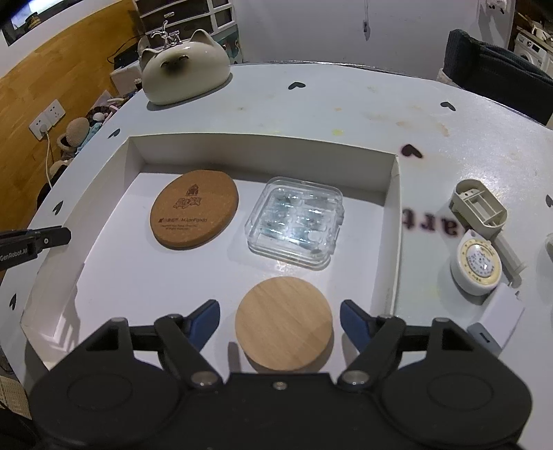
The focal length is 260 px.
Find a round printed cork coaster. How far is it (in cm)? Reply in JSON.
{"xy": [194, 213], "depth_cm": 23.8}
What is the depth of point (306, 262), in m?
0.207
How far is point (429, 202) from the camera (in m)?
0.226
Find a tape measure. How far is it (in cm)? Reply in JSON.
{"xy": [478, 264], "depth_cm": 16.8}
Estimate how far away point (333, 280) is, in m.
0.197
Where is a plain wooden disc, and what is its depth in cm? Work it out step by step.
Location: (283, 322)
Edges: (234, 324), (332, 324)
Size in pixels = 332 - 234 = 98 px
Real size: about 6.7 cm
Depth = focal length * real size / size in pixels = 260 * 6.7 / 98 = 17.8 cm
